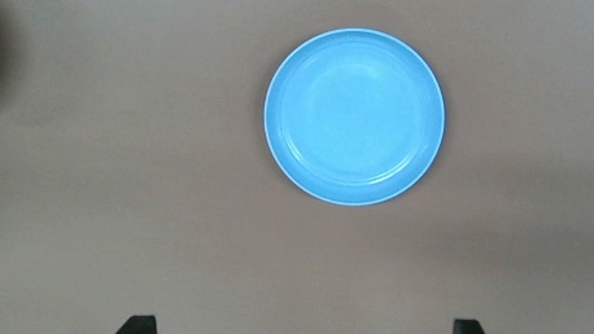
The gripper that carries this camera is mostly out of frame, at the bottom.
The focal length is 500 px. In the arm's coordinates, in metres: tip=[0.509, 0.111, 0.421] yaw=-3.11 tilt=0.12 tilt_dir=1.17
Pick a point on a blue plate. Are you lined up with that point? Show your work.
Blue plate: at (356, 100)
Where the gripper would land: (348, 117)
Offset right in the image: about 0.009 m
Offset up in the image: about 0.020 m
Image right, in the arm's axes = (cos(yaw), sin(yaw)) = (cos(-3.11), sin(-3.11)) = (-1.000, -0.032)
Image up, in the arm's axes = (-sin(yaw), cos(yaw)) = (0.032, -1.000)
Move = offset right * image right + offset up * image up = 0.009 * (-1.000, -0.032) + 0.020 * (0.032, -1.000) = (-0.008, -0.020) m
Goal = tip + move = (0.509, 0.111) + (-0.008, -0.020) = (0.501, 0.091) m
Distance to move = sqrt((-0.008)^2 + (-0.020)^2) = 0.022 m
Lined up (within 0.02 m)? 0.022 >= 0.02, so no
